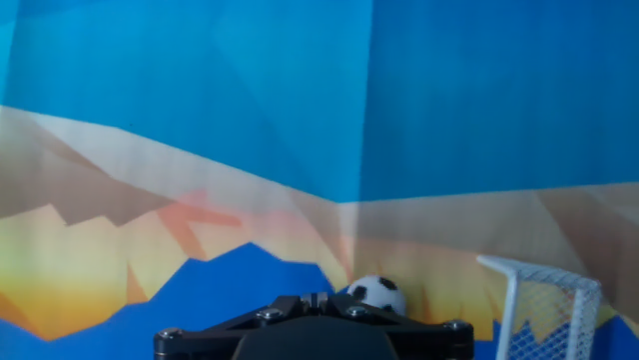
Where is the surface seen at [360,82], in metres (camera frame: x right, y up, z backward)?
(0.024, 0.059, -0.285)

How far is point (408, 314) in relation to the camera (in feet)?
0.897

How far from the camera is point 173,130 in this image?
28.5 centimetres

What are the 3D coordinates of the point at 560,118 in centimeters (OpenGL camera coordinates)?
(14.8, 3.6, -28.2)

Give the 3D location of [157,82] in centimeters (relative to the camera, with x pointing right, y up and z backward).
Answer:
(-10.5, 5.9, -28.8)

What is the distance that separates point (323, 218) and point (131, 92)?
0.479ft

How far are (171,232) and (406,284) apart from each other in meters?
0.149

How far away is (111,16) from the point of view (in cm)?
29.1

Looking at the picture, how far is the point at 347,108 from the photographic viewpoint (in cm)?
28.4

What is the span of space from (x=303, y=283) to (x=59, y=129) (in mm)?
181

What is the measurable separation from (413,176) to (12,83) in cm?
26.1

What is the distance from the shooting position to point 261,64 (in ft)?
0.943

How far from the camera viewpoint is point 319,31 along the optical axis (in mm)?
288

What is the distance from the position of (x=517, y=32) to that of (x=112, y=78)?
258 mm

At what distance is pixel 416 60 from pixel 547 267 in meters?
0.147

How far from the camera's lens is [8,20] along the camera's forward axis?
291 mm

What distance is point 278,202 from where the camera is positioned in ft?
0.921

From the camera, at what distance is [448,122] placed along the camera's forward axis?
0.282 metres
